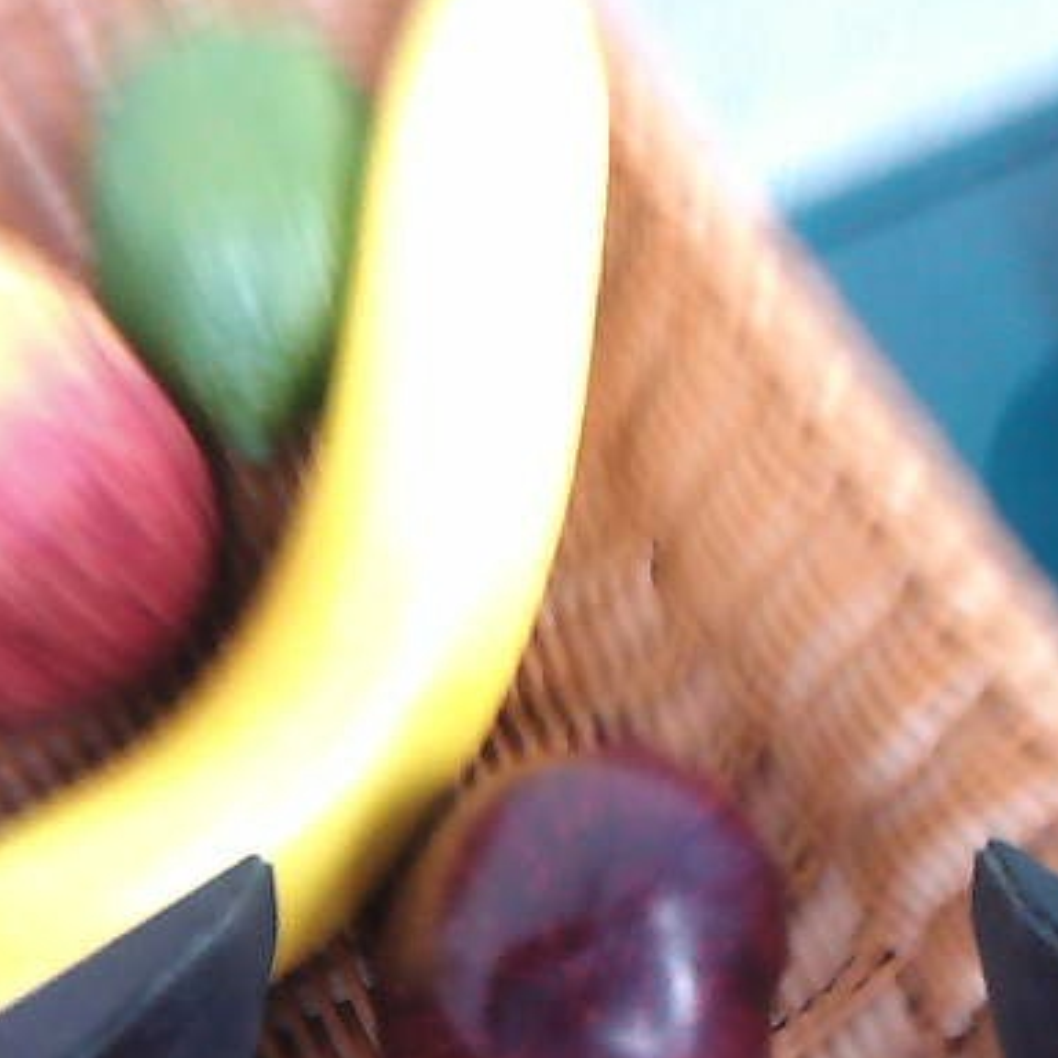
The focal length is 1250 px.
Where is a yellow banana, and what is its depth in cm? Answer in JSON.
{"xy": [354, 690], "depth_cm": 19.2}
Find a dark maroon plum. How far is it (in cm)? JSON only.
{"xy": [582, 951], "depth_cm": 16.2}
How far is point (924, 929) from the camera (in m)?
0.213
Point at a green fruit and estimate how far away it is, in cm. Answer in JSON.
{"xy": [232, 125], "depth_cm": 21.8}
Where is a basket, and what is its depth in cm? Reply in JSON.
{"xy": [794, 607], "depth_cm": 22.0}
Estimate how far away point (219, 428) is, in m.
0.222
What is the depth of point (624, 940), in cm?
16.1
